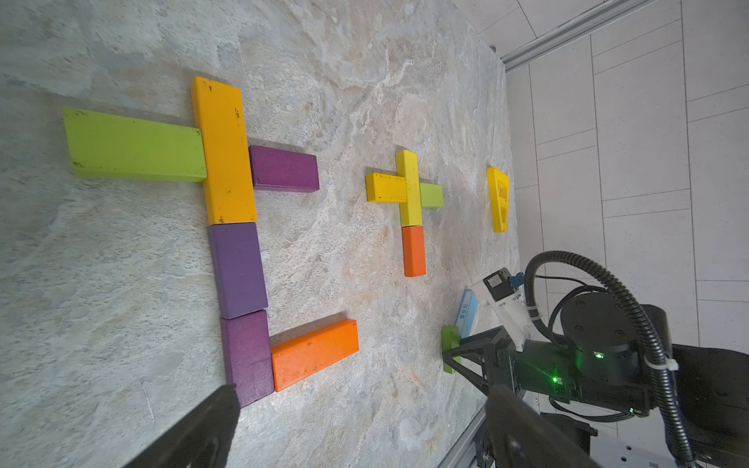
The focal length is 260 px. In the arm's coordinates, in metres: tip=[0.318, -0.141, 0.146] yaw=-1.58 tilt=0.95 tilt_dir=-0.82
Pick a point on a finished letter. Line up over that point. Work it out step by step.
Finished letter: at (237, 269)
Going straight down, the gripper lands at: (240, 342)
Offset right in the picture ~ -0.005 m
Offset up in the picture ~ 0.047 m
Picture right, in the arm's axes = (cos(yaw), sin(yaw)) = (cos(-1.58), sin(-1.58)) = (-0.009, -1.000)
Picture up, in the arm's axes = (-sin(yaw), cos(yaw)) = (1.000, -0.009)
Move = offset right * picture right + offset up * picture up = -0.005 * (-0.009, -1.000) + 0.047 * (1.000, -0.009) = (0.047, 0.005) m
New position = tip + move = (0.318, -0.141) + (0.047, 0.005) = (0.365, -0.136) m
Distance to move = sqrt(0.047**2 + 0.005**2) = 0.047 m
Already lined up (within 0.02 m)? 0.047 >= 0.02, so no
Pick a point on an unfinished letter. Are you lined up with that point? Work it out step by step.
Unfinished letter: at (409, 187)
Going straight down, the gripper lands at: (240, 342)
Offset right in the picture ~ 0.195 m
Offset up in the picture ~ 0.148 m
Picture right, in the arm's axes = (cos(yaw), sin(yaw)) = (cos(-1.58), sin(-1.58)) = (-0.009, -1.000)
Picture up, in the arm's axes = (-sin(yaw), cos(yaw)) = (1.000, -0.009)
Move = offset right * picture right + offset up * picture up = 0.195 * (-0.009, -1.000) + 0.148 * (1.000, -0.009) = (0.146, -0.196) m
New position = tip + move = (0.318, -0.141) + (0.146, -0.196) = (0.464, -0.337) m
Distance to move = sqrt(0.146**2 + (-0.196)**2) = 0.244 m
Lined up (within 0.02 m)? 0.244 >= 0.02, so no
